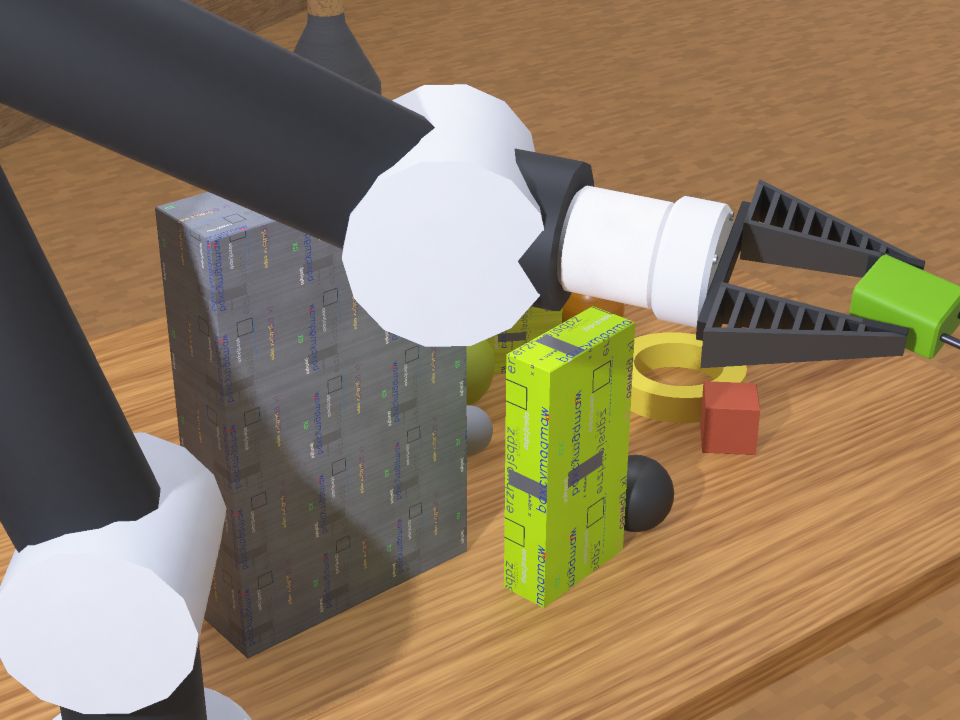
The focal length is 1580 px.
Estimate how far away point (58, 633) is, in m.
0.799
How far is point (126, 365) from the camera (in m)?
1.389
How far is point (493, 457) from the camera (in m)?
1.258
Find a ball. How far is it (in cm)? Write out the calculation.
Pixel: (646, 494)
Opposite edges: (647, 529), (651, 458)
Apparent size = sqrt((651 - 647)**2 + (529 - 458)**2) = 71 px
Physical size ~ 5.1 cm
Distance = focal length * physical size / apparent size = 1580 * 5.1 / 71 = 113.5 cm
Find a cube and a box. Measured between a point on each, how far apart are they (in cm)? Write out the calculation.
Cube: at (729, 418), depth ~ 124.6 cm
Box: at (305, 423), depth ~ 99.5 cm
Offset in the image plane ~ 30.7 cm
Depth offset = 124.6 - 99.5 = 25.1 cm
Total distance = sqrt(offset in the image plane**2 + depth offset**2) = sqrt(30.7**2 + 25.1**2) = 39.7 cm
